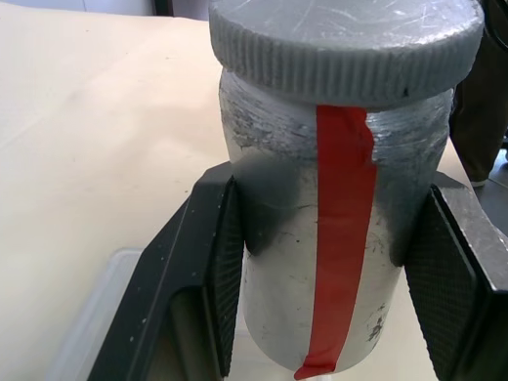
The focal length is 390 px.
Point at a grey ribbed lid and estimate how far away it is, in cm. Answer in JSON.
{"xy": [334, 31], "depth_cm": 5.9}
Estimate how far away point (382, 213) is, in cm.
6.8
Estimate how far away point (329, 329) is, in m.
0.09
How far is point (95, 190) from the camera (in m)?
0.29
